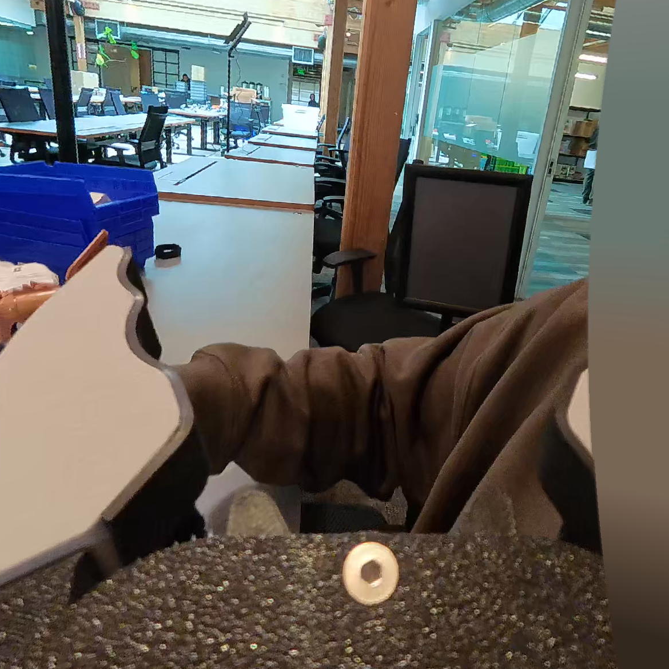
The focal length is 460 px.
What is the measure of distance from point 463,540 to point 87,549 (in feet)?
0.149

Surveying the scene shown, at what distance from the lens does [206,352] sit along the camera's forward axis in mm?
418

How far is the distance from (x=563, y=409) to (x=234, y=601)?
0.170 ft

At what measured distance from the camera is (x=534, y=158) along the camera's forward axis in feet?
8.867

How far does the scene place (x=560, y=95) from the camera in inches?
99.68

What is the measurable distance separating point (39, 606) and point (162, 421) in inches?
0.96

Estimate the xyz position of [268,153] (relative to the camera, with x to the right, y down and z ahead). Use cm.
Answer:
(-61.4, -179.3, 429.3)

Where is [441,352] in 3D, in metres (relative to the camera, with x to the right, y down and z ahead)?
(0.102, 0.011, 0.427)

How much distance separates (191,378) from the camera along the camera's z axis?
1.276ft

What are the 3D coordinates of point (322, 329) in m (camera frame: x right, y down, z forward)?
(-0.026, -0.037, 1.538)

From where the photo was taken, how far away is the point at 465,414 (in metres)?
0.366

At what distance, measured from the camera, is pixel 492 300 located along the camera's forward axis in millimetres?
905

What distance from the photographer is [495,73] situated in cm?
345.0

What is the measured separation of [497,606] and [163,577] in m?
0.035

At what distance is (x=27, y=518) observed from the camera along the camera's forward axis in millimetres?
67

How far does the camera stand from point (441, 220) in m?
0.884
